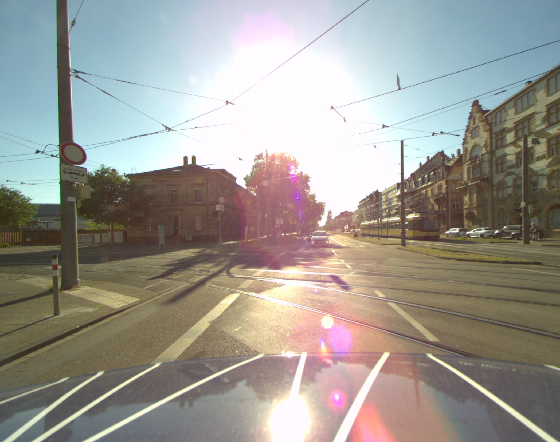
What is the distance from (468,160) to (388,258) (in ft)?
128

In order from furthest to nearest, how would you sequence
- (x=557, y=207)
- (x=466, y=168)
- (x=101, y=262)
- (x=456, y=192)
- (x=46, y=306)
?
(x=456, y=192) > (x=466, y=168) > (x=557, y=207) > (x=101, y=262) > (x=46, y=306)

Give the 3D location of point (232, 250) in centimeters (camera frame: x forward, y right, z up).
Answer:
(2072, -379, -247)

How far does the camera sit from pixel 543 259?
9.45 m

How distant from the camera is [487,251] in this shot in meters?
13.0

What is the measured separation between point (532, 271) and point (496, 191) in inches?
1367

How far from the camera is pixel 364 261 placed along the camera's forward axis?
11011 millimetres

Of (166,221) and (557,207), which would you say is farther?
(166,221)

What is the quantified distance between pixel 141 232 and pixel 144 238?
2.76ft

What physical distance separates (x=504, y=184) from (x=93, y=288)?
145ft

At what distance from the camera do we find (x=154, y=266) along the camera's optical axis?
39.3 ft

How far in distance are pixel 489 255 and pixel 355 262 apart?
6461 mm

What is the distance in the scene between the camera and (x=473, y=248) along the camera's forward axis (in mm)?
15040

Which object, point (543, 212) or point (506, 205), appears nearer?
point (543, 212)

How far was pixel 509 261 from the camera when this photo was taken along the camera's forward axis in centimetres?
865

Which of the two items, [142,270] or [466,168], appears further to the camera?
[466,168]

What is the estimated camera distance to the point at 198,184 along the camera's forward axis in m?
36.4

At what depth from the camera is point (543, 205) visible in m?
25.1

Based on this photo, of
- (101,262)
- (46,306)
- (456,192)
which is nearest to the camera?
(46,306)

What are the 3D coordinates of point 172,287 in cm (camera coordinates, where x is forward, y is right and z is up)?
(743, -309, -197)

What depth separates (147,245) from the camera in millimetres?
31104

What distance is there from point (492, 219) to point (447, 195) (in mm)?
13584

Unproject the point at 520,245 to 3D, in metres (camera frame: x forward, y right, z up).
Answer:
(15.99, 17.68, -1.75)
